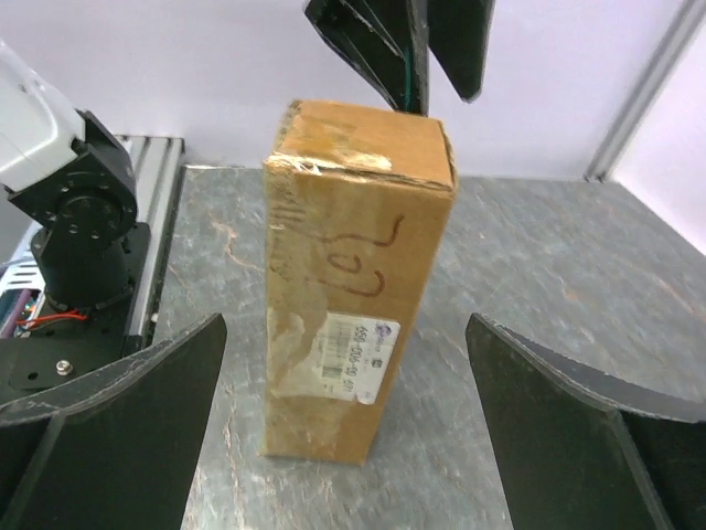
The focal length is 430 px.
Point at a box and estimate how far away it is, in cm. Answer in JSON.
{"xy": [361, 177], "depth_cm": 16.0}
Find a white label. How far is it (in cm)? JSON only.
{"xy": [354, 347], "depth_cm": 22.0}
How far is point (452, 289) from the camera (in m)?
0.469
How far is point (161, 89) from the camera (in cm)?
58.0
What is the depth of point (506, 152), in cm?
74.8
